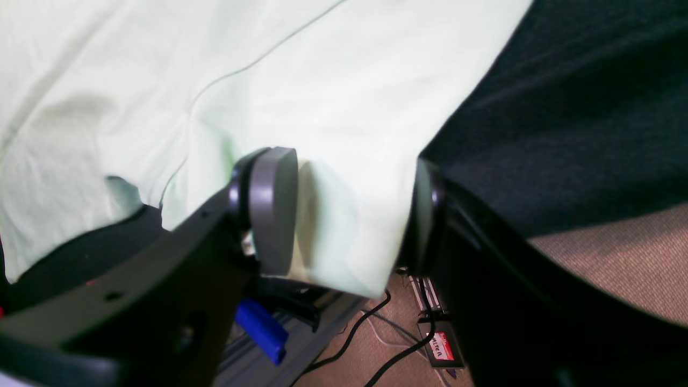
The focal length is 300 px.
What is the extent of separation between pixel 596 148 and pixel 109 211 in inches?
10.71

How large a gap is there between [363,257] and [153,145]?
0.474ft

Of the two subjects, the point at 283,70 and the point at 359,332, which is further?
the point at 359,332

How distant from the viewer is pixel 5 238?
1.052 feet

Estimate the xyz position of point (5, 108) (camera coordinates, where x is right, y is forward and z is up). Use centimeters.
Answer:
(-32.7, 27.7, 8.2)

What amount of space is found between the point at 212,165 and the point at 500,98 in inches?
4.64

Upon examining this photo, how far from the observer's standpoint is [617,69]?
81 mm

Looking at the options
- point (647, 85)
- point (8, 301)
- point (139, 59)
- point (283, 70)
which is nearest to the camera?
point (647, 85)

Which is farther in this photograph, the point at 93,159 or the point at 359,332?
the point at 359,332

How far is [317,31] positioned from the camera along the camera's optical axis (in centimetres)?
11.8

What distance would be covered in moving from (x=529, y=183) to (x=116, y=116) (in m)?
0.230

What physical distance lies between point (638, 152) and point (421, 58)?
7.0 centimetres

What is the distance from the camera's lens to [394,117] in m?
0.108

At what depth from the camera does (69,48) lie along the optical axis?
208 millimetres

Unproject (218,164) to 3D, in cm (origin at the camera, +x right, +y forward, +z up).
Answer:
(-5.7, 13.4, 1.3)

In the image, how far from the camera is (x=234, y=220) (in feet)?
0.274

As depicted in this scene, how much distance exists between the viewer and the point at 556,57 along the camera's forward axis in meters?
0.086

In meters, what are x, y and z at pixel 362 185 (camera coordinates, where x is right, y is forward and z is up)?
(0.006, 0.105, 0.003)

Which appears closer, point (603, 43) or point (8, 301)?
point (603, 43)

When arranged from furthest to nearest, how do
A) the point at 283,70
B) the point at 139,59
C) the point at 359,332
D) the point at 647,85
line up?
the point at 359,332 > the point at 139,59 > the point at 283,70 > the point at 647,85

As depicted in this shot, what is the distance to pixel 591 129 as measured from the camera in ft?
0.279

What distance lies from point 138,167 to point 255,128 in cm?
9.8

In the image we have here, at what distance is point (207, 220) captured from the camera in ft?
0.255
